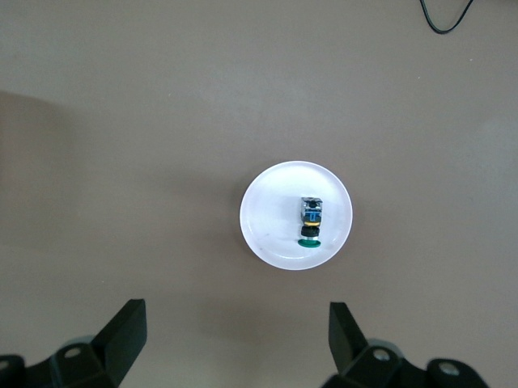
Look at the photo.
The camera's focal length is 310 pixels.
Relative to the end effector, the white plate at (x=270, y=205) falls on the right.
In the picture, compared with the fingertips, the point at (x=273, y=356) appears lower.
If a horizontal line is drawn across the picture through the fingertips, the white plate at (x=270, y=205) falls above it.
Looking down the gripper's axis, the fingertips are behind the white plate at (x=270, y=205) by 36.8 centimeters.
